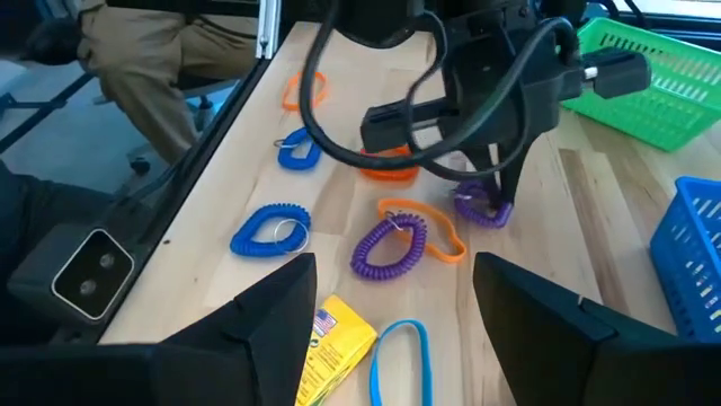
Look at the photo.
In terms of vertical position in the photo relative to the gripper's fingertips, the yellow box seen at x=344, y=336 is further down.
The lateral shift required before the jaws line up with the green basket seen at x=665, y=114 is 259 mm to the right.
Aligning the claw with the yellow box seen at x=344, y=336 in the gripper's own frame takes 25 mm to the left and 92 mm down.
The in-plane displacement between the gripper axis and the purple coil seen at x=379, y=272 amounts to 4 mm to the left and 74 mm down.
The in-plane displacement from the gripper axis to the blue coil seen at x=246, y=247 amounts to 97 mm to the left and 64 mm down.
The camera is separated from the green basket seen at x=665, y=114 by 329 mm.
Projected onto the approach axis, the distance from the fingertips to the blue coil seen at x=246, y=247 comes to 132 mm.
